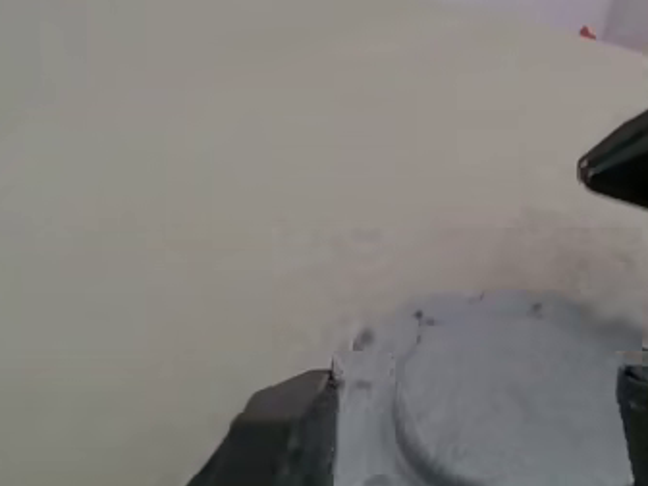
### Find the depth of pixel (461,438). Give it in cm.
approx. 14.8 centimeters

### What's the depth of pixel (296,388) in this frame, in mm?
approx. 94 millimeters

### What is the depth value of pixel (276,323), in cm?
approx. 26.4 centimeters

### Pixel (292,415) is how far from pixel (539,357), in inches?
approx. 4.3 inches

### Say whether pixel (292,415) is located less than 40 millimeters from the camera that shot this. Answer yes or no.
no

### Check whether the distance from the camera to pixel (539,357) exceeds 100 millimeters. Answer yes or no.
yes

